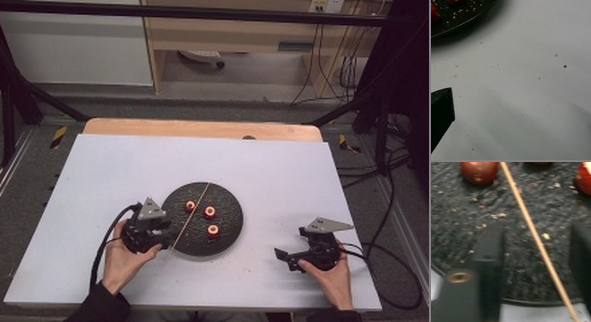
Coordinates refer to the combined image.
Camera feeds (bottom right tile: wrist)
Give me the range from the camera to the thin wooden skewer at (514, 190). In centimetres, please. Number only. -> 17.4
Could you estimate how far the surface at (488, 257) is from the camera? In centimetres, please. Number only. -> 7.8
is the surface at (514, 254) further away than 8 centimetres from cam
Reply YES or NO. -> YES
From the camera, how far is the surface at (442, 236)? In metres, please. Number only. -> 0.148
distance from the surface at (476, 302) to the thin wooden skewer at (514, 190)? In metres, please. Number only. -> 0.126
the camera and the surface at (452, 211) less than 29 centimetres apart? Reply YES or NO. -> YES
